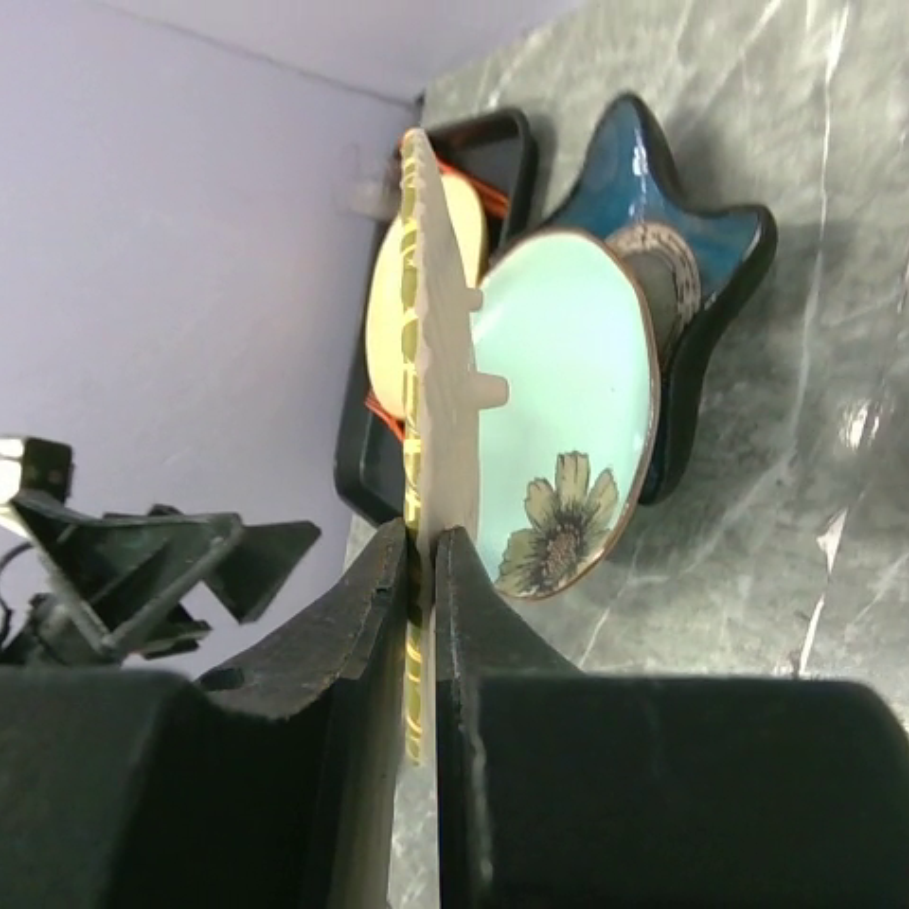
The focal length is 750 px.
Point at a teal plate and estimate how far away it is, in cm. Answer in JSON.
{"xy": [563, 330], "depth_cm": 40.2}
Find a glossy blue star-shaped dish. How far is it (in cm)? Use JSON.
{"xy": [627, 197], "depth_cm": 39.8}
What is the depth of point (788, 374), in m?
0.335
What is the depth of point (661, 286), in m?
0.388
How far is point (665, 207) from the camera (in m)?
0.368
